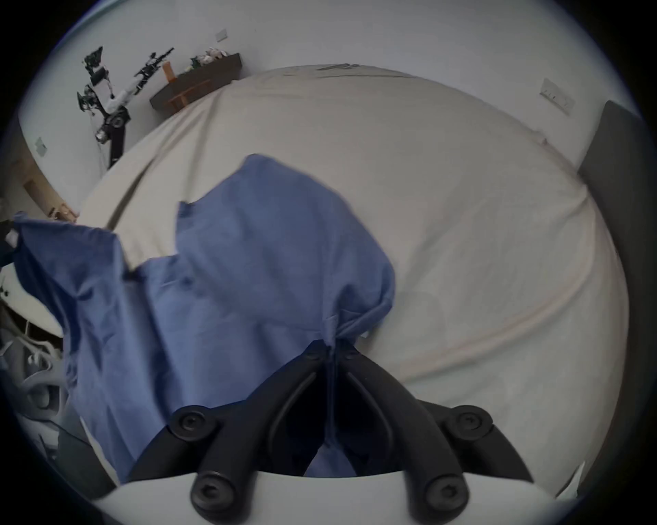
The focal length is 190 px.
Can you measure point column 363, row 113 to point column 474, row 258 in inches?
Answer: 12.1 in.
does point column 304, row 308 sit further than 8.3 in away from the lens
Yes or no?
Answer: No.
Estimate how far point column 346, row 345 lies from point column 230, row 161 in the physical scene. Use inches.
Answer: 10.3 in.
Farther one, point column 223, row 239 or point column 306, row 373?
Answer: Point column 223, row 239.
How far back from the lens is point column 363, row 113 in inches?
Answer: 10.9 in.
Nearer to camera: point column 474, row 258, or point column 346, row 345?
Answer: Point column 346, row 345.
